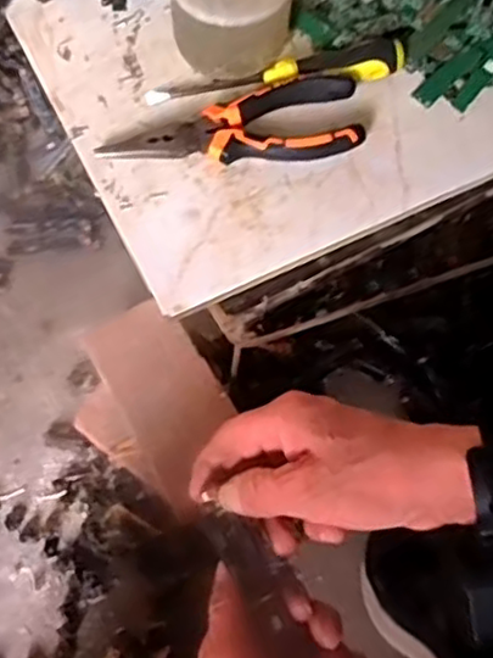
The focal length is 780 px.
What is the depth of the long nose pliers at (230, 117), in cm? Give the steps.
Edges: (95, 150), (365, 130)
Physical size across the view ≈ 16.7 cm
Size in the image = √((365 − 95)² + (150 − 130)²) = 271 px
Depth = focal length × physical size ÷ size in the image = 780 × 16.7 ÷ 271 = 48.1 cm
